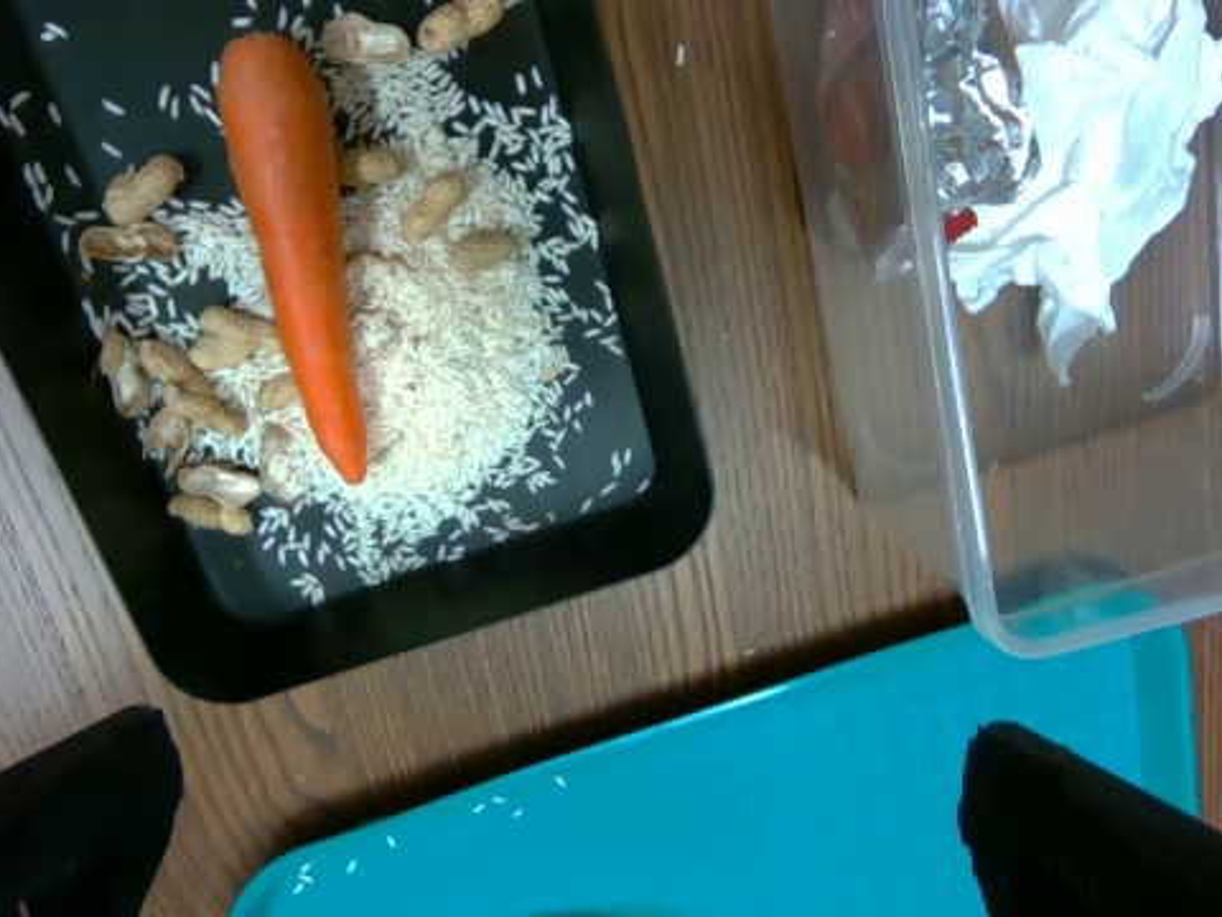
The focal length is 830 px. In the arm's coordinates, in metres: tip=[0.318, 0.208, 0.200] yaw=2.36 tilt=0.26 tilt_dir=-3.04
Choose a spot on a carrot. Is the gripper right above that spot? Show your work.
Carrot: pixel (273, 98)
Spot straight below the gripper: (475, 413)
Gap right in the picture ≈ -0.055 m
Gap up in the picture ≈ 0.095 m
Picture right, in the arm's axes = (cos(yaw), sin(yaw)) = (cos(2.36), sin(2.36)) = (-0.710, 0.704)
Picture up, in the arm's axes = (-sin(yaw), cos(yaw)) = (-0.704, -0.710)
Move = gap right × picture right + gap up × picture up = -0.055 × (-0.710, 0.704) + 0.095 × (-0.704, -0.710) = (-0.028, -0.106) m
Target = tip + move = (0.318, 0.208) + (-0.028, -0.106) = (0.290, 0.102) m
Distance to move = √((-0.028)² + (-0.106)²) = 0.110 m
Lined up (within 0.02 m)? 0.110 ≥ 0.02, so no
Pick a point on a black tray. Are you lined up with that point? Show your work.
Black tray: pixel (240, 648)
Spot straight below the gripper: (475, 413)
Gap right in the picture ≈ -0.084 m
Gap up in the picture ≈ -0.082 m
Picture right, in the arm's axes = (cos(yaw), sin(yaw)) = (cos(2.36), sin(2.36)) = (-0.710, 0.704)
Picture up, in the arm's axes = (-sin(yaw), cos(yaw)) = (-0.704, -0.710)
Move = gap right × picture right + gap up × picture up = -0.084 × (-0.710, 0.704) + (-0.082) × (-0.704, -0.710) = (0.117, -0.001) m
Target = tip + move = (0.318, 0.208) + (0.117, -0.001) = (0.435, 0.207) m
Distance to move = √(0.117² + (-0.001)²) = 0.117 m
Lined up (within 0.02 m)? 0.117 ≥ 0.02, so no
